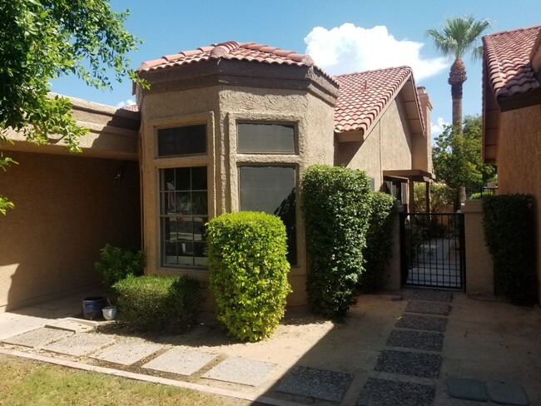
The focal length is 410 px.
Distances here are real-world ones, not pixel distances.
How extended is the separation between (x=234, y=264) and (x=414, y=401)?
10.6 feet

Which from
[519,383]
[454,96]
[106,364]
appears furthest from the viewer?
[454,96]

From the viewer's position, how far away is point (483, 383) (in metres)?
5.15

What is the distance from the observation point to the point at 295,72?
8227 millimetres

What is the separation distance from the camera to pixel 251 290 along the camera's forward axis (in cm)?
671

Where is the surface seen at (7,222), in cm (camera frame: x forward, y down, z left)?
(912, 44, 590)

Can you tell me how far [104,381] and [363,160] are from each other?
8.88 metres

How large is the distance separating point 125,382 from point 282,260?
304 centimetres

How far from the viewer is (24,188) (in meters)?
9.45

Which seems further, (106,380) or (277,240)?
(277,240)

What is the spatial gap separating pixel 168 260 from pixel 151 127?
2831 millimetres

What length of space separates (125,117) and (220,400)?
23.1 feet

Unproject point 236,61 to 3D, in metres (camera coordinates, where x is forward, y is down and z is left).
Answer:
(7.91, -2.74, 0.65)

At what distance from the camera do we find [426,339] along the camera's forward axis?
6824mm

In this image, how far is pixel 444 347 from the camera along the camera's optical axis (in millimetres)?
6445

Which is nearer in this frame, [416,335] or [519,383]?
[519,383]

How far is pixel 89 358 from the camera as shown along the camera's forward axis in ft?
20.8

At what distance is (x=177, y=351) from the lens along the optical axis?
6477mm

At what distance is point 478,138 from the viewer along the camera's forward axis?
24188 mm

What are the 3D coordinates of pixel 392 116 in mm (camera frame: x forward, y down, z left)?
(15195, -3244, -4548)

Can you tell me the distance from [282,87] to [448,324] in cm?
555

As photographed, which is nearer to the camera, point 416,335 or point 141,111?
point 416,335

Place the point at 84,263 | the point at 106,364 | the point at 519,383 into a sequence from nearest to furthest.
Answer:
the point at 519,383 < the point at 106,364 < the point at 84,263
